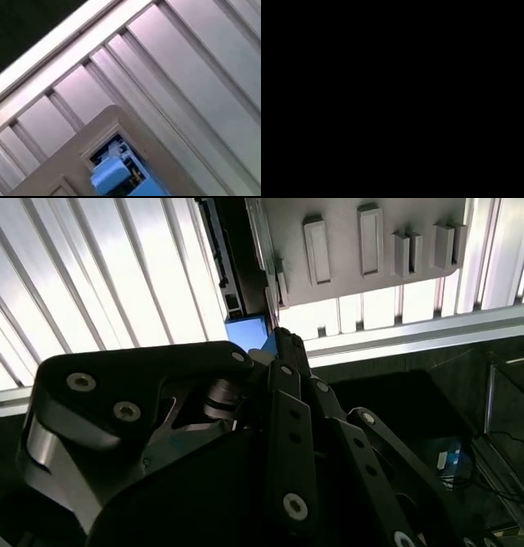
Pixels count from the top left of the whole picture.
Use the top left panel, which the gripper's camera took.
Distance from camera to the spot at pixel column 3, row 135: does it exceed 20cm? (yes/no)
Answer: Yes.
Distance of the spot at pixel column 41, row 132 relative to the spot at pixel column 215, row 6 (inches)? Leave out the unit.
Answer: 7.1
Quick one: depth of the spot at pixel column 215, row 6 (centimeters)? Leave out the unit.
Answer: 34.0
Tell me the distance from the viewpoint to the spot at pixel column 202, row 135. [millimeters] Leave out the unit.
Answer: 338
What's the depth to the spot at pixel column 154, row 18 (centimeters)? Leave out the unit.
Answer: 33.7
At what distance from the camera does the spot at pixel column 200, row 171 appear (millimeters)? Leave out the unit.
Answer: 337
